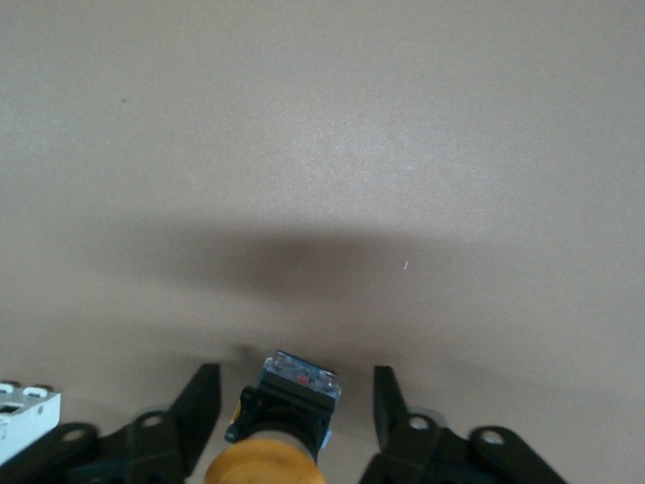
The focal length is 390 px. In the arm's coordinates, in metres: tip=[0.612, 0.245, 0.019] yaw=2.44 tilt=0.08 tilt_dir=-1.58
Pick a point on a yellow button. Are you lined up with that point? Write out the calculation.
Yellow button: pixel (272, 458)
Spot straight below the gripper: (299, 385)
Offset right in the picture: about -0.002 m
Offset up in the picture: about -0.002 m
Picture right, in the arm's axes = (cos(yaw), sin(yaw)) = (cos(2.44), sin(2.44)) = (-0.764, 0.645)
Picture up, in the arm's axes = (-sin(yaw), cos(yaw)) = (-0.645, -0.764)
Move = offset right * picture right + offset up * picture up = -0.002 * (-0.764, 0.645) + (-0.002) * (-0.645, -0.764) = (0.003, 0.000) m
Goal = tip + move = (0.612, 0.245) + (0.003, 0.000) = (0.615, 0.245) m
Distance to move = sqrt(0.003^2 + 0.000^2) = 0.003 m
Lined up (within 0.02 m)? 0.003 < 0.02, so yes
